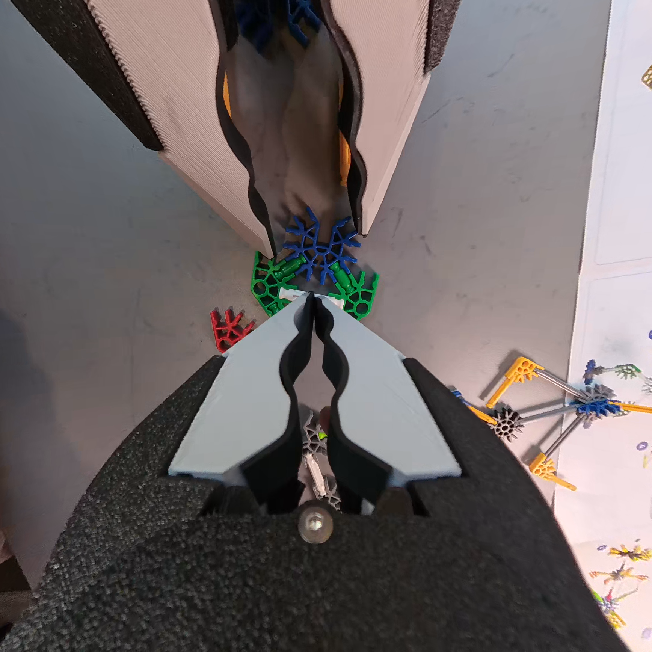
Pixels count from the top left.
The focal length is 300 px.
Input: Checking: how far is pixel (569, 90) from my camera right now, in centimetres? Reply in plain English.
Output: The estimated depth of pixel (569, 90) from the camera is 14.0 cm.
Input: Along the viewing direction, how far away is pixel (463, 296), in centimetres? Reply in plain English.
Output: Looking through the camera, pixel (463, 296) is about 16.6 cm away.
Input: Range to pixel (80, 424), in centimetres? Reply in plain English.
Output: Looking through the camera, pixel (80, 424) is about 17.6 cm away.
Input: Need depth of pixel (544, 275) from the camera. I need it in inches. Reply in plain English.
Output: From where the picture was taken, pixel (544, 275) is about 6.5 in away.
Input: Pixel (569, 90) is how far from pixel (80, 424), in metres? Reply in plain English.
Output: distance from pixel (80, 424) to pixel (569, 90) is roughly 0.306 m
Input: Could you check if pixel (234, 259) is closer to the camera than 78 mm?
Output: No
